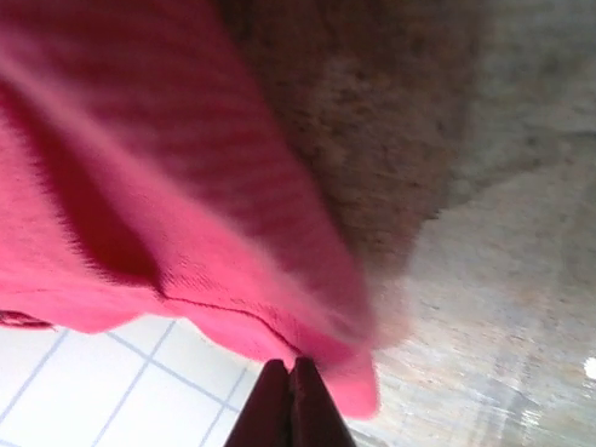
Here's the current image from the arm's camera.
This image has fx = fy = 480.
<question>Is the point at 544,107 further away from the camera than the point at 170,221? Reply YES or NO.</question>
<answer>NO.</answer>
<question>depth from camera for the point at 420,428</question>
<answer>Around 0.180 metres.</answer>
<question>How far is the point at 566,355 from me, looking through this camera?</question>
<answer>Around 0.069 metres.</answer>
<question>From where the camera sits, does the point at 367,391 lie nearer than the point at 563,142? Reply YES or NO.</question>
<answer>NO.</answer>
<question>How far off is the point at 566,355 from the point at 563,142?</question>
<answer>Around 0.044 metres.</answer>
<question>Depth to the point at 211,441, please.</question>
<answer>Around 0.382 metres.</answer>
